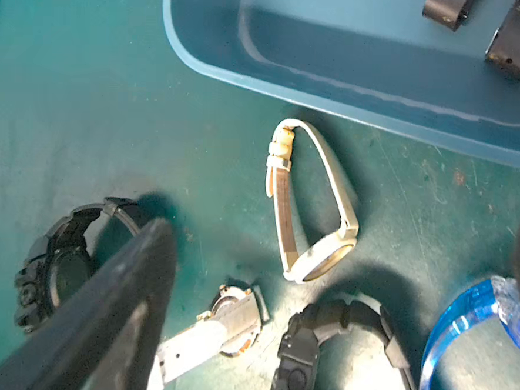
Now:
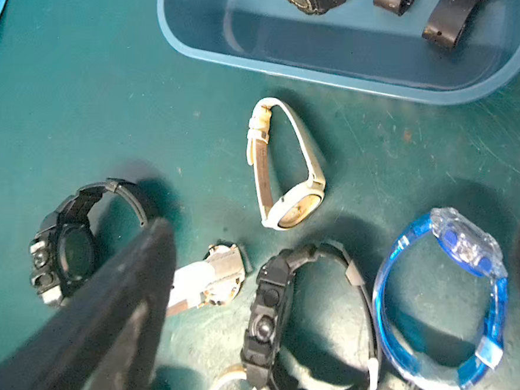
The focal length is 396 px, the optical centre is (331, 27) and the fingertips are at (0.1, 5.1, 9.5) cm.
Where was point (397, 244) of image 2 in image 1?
[450, 320]
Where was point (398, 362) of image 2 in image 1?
out of view
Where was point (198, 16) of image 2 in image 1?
[210, 16]
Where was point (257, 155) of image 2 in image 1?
[278, 186]
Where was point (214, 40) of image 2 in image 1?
[228, 44]
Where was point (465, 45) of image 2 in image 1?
out of view
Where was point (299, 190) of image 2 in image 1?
[329, 242]
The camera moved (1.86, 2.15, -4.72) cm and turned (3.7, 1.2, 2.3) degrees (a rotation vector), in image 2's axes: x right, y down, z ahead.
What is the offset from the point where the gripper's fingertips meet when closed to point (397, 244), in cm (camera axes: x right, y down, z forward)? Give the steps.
Same point in image 1: (450, 320)
Lens distortion: small
Corrected for the turn = (450, 320) rotated by (-3.7, -1.2, -2.3) degrees = (460, 354)
Shift in y = 354 - 244 = 110 px
Pixels from centre = 354 - 27 = 327 px
Depth = (focal length × move down - pixels from centre × move ahead) / shift = (396 × 2.15 - 327 × (-4.72)) / 110 = (851.4 - (-1543.44)) / 110 = 2394.84 / 110 = 21.8 cm
Right of the camera ≈ 3.6 cm
Down from the camera ≈ 11.2 cm
Offset = (right, down, depth) - fingertips = (3.6, 11.2, 21.8) - (0.1, 5.1, 9.5) = (3.5, 6.1, 12.3) cm
Would the fingertips close on that exact spot? no
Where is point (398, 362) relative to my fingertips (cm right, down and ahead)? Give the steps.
Same point in image 1: out of view, so can't triangulate
Depth ≈ 20.1 cm
Right of the camera ≈ 3.4 cm
Down from the camera ≈ 15.9 cm
Offset = (right, down, depth) - fingertips = (3.4, 15.9, 20.1) - (0.1, 5.1, 9.5) = (3.3, 10.8, 10.6) cm
Would the fingertips close on that exact spot? no
